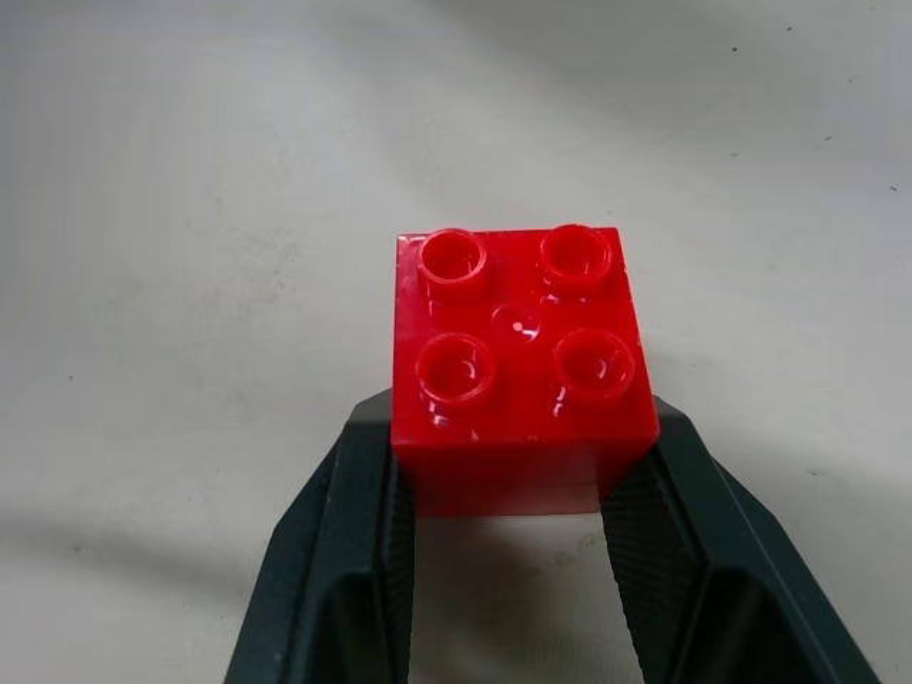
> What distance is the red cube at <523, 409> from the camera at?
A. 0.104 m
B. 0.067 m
B
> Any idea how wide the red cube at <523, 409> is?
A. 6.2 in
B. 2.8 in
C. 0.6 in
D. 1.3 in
D
